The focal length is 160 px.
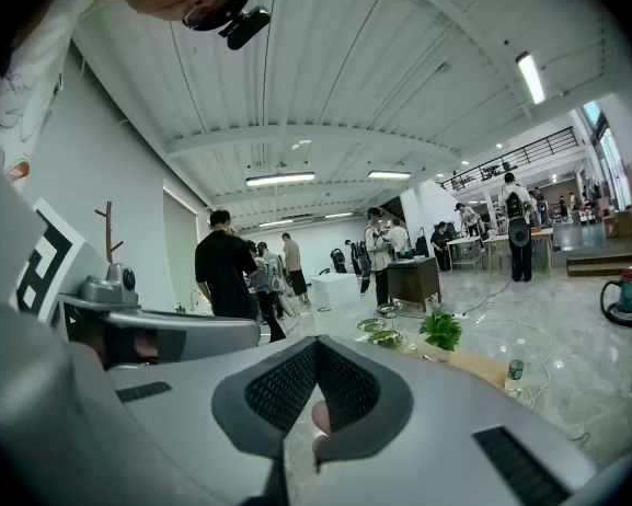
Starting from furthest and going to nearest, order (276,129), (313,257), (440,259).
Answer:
1. (313,257)
2. (440,259)
3. (276,129)

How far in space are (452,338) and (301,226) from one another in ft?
15.88

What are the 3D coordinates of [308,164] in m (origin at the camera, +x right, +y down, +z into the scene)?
(-0.149, -1.661, 2.891)

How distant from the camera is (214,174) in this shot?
2434 mm

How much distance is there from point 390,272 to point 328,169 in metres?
2.37

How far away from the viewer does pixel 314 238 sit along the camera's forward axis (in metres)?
5.21

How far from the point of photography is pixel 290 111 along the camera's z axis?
1.59 meters

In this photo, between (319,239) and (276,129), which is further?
(319,239)

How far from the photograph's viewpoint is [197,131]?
4.732ft

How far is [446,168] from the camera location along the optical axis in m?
3.13

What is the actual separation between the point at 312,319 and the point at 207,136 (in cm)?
325.7

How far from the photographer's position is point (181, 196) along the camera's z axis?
85.54 inches

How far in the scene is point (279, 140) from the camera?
6.017 feet

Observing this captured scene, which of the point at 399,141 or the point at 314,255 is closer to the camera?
the point at 399,141

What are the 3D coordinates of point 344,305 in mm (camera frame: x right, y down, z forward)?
(605, 1110, 3376)

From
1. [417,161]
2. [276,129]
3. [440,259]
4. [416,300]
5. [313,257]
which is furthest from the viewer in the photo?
[313,257]

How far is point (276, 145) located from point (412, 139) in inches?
91.34

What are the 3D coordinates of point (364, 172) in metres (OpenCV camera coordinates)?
(1.124, -1.900, 3.568)

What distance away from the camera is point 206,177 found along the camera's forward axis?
8.047 feet

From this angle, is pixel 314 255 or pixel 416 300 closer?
pixel 416 300

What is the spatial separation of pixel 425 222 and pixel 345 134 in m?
3.57

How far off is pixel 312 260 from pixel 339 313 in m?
2.44

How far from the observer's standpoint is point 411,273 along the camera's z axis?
224.2 cm
